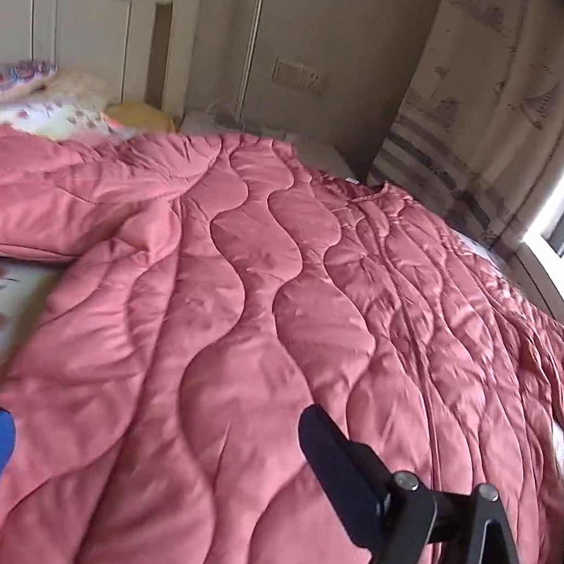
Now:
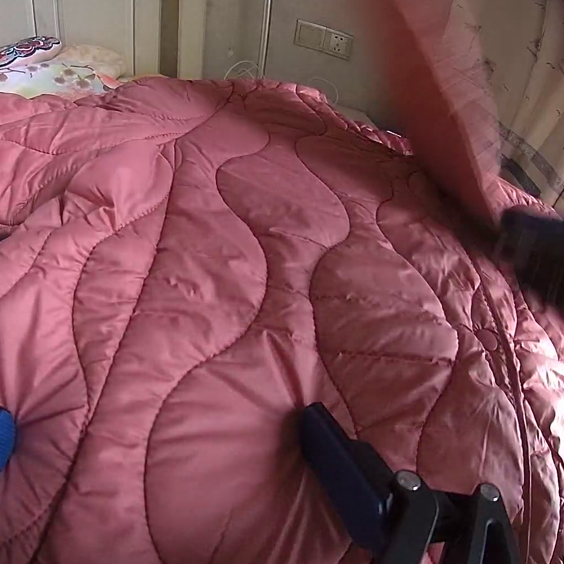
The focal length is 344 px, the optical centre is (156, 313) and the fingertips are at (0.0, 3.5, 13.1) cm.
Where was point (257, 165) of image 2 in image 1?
[239, 218]
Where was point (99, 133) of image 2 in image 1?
[130, 189]
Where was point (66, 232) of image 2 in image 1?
[119, 266]
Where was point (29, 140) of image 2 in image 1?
[75, 189]
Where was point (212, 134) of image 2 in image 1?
[206, 191]
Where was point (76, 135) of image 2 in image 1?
[113, 189]
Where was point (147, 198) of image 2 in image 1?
[167, 245]
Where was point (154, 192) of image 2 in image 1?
[171, 241]
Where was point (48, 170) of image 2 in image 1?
[94, 216]
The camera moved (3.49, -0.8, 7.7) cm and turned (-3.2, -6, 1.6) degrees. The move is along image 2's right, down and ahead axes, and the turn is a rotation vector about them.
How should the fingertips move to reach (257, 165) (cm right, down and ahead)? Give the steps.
Match in image 1: (239, 218)
Lens distortion: too large to triangulate
Depth: about 19.5 cm
Right of the camera: about 6.3 cm
Down from the camera: about -9.3 cm
From the fingertips = (right, down, depth) - fingertips = (6.3, -9.3, 19.5) - (0.0, 3.5, 13.1) = (6.3, -12.8, 6.4) cm
Between the fingers? no
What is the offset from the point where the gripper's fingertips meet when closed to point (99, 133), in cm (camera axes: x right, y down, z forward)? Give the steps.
Match in image 1: (130, 189)
Lens distortion: large, but it has little effect on this depth
Corrected for the turn = (130, 189) rotated by (3.2, 6, -1.6) degrees = (162, 168)
Disparity in x = 162 - 99 = 63 px
Pixels from centre = 162 - 156 = 6 px
Depth = (focal length * move right - pixels from centre * move ahead) / disparity = (344 * 3.49 - 6 * 7.7) / 63 = (1200.56 - 46.2) / 63 = 1154.36 / 63 = 18.3 cm
Right of the camera: about -3.4 cm
Down from the camera: about -10.7 cm
From the fingertips = (right, down, depth) - fingertips = (-3.4, -10.7, 18.3) - (0.0, 3.5, 13.1) = (-3.4, -14.2, 5.2) cm
Between the fingers? no
